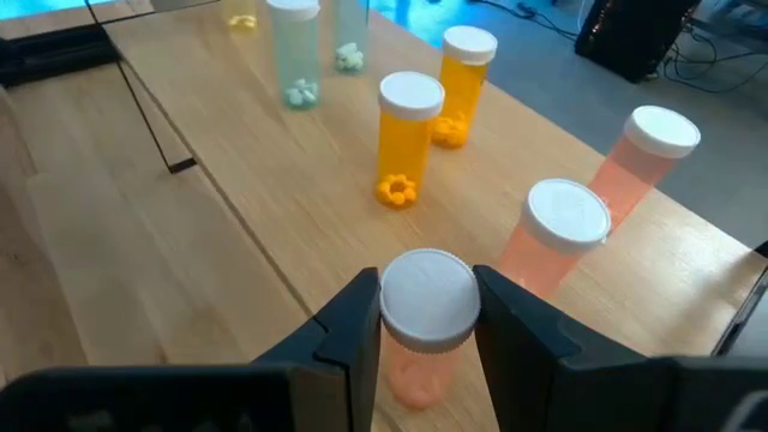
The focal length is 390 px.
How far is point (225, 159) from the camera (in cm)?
20.7
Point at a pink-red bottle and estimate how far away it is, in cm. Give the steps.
Location: (564, 226)
Opposite edges: (520, 218), (585, 254)
Size in the image = √((585 - 520)² + (254 - 218)²) = 74 px
Actual size ≈ 2.5 cm
Distance from the camera = focal length × actual size / size in the image = 390 × 2.5 / 74 = 13.2 cm
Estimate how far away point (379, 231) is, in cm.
18.7
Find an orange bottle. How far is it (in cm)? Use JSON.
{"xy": [412, 95], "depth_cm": 16.9}
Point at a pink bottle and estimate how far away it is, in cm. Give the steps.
Location: (430, 294)
Opposite edges: (387, 328), (472, 328)
Size in the image = 472 - 387 = 85 px
Actual size ≈ 2.0 cm
Distance from the camera = focal length × actual size / size in the image = 390 × 2.0 / 85 = 9.2 cm
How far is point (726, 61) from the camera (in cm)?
251.2
